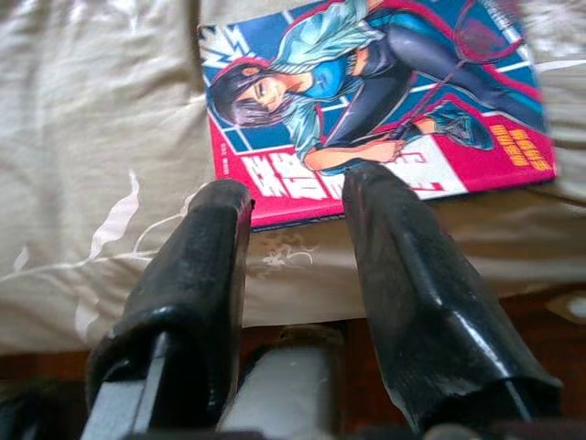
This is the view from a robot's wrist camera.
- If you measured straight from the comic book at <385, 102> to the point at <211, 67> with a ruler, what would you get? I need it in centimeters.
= 11.9
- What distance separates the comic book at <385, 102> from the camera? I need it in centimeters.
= 22.6
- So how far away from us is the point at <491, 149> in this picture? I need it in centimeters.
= 21.3
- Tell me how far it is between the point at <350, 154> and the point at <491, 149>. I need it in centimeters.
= 8.2
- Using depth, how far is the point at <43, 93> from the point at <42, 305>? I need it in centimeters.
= 16.4
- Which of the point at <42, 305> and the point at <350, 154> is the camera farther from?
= point at <42, 305>
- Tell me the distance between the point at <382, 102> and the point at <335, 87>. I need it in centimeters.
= 3.1
